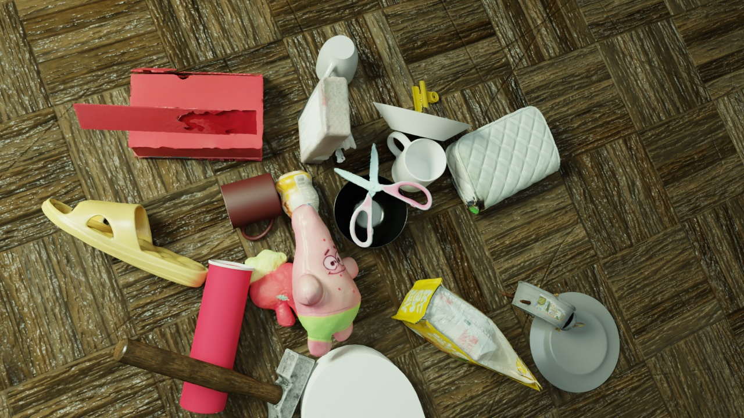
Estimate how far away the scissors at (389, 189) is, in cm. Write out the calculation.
Opposite edges: (351, 238), (427, 189)
Actual size across the view ≈ 14.8 cm
Size in the image = √((427 - 351)² + (238 - 189)²) = 90 px
Focal length ≈ 530 px
Depth = focal length · actual size / size in the image = 530 · 14.8 / 90 = 87.2 cm
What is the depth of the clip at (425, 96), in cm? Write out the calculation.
Opposite edges: (414, 109), (437, 93)
Actual size across the view ≈ 5.2 cm
Size in the image = √((437 - 414)² + (109 - 93)²) = 28 px
Depth = focal length · actual size / size in the image = 530 · 5.2 / 28 = 98.4 cm
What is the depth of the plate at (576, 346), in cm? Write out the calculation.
Opposite edges: (574, 291), (574, 392)
Actual size across the view ≈ 18.4 cm
Size in the image = 392 - 291 = 101 px
Depth = focal length · actual size / size in the image = 530 · 18.4 / 101 = 96.6 cm
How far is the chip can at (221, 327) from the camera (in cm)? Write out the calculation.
Opposite edges: (230, 261), (200, 413)
Actual size across the view ≈ 23.8 cm
Size in the image = √((230 - 200)² + (413 - 261)²) = 155 px
Depth = focal length · actual size / size in the image = 530 · 23.8 / 155 = 81.4 cm
